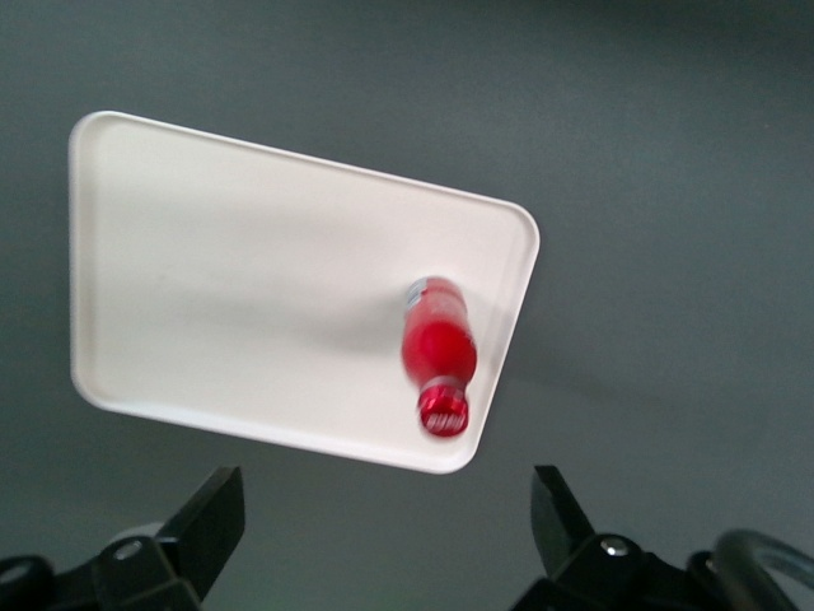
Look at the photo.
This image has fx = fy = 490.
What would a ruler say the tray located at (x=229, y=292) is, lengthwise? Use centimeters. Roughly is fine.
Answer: Around 39 cm.
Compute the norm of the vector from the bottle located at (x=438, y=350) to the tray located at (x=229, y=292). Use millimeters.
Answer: Around 223 mm.
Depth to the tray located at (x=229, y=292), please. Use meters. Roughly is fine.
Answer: Around 0.43 m.
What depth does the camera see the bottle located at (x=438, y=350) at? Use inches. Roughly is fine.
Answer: Around 12 in.
